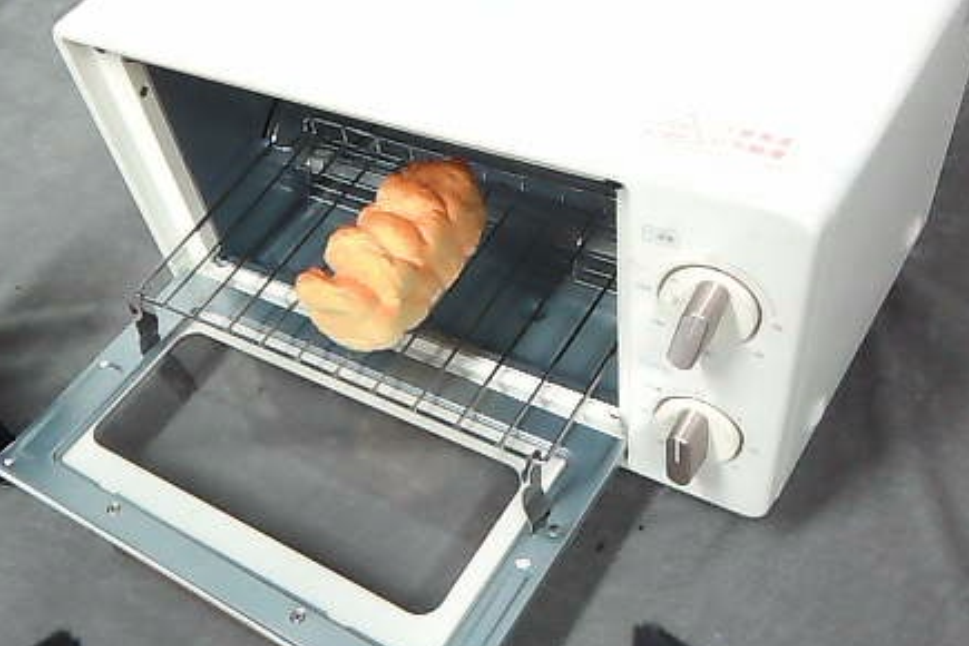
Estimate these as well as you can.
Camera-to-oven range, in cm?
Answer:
39.6cm.
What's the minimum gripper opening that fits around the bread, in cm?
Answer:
5.3cm.
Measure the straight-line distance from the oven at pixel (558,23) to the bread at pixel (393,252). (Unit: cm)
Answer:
11.6cm.
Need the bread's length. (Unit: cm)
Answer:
10.6cm.
